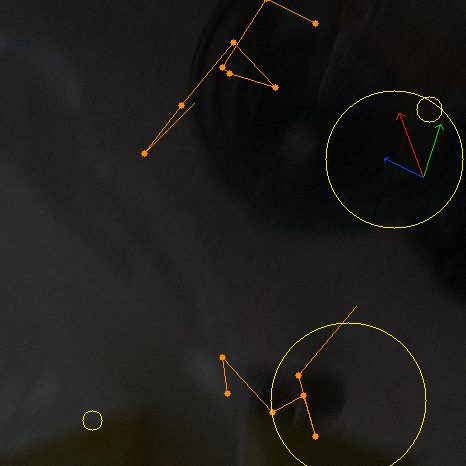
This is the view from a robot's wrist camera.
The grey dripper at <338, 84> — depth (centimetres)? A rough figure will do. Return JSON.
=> {"result_cm": 23}
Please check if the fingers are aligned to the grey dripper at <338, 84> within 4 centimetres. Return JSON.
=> {"result": false}
